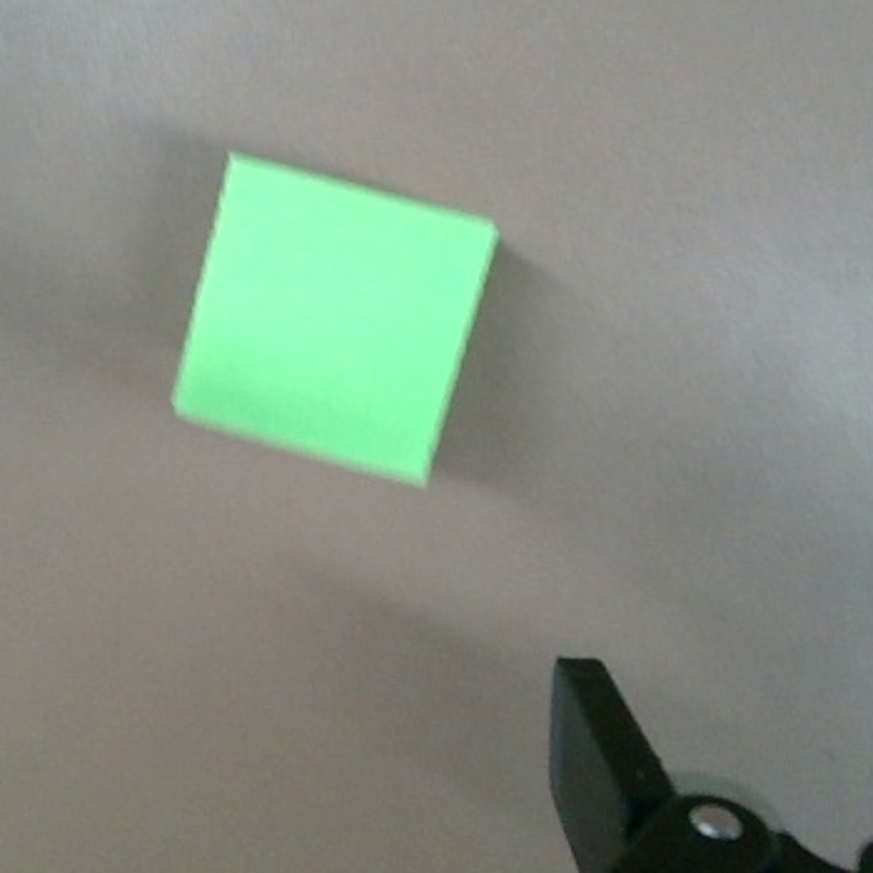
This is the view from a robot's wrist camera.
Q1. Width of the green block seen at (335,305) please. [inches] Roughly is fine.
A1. 2 in.

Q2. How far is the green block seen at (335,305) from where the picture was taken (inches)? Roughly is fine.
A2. 9 in.

